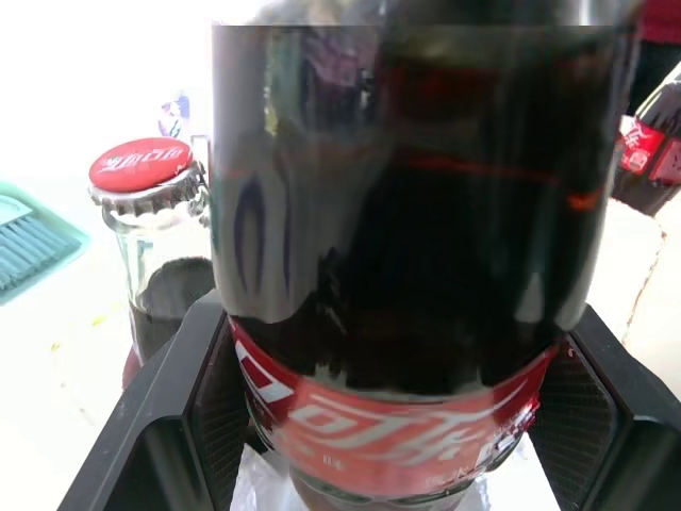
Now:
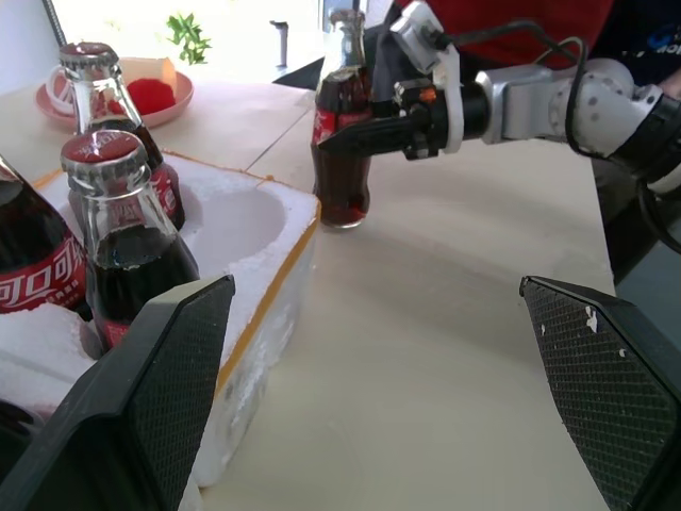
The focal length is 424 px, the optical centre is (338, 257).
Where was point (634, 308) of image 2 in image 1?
on the gripper
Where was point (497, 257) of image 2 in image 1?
out of view
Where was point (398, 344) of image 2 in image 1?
out of view
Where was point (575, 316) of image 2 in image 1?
on the gripper
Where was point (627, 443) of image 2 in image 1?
on the gripper
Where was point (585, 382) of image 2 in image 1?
on the gripper
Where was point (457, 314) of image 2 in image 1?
out of view
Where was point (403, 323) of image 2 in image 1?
out of view
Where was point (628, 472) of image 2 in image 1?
on the gripper
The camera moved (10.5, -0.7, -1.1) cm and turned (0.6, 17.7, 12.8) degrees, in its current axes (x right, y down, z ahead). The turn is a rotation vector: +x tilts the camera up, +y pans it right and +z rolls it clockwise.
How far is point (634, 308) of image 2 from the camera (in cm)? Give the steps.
Match in image 1: it moves with the camera, so can't triangulate
Depth by eye ≈ 7.5 cm
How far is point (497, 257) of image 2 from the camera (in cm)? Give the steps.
Match in image 1: out of view, so can't triangulate
Depth by eye ≈ 40.0 cm
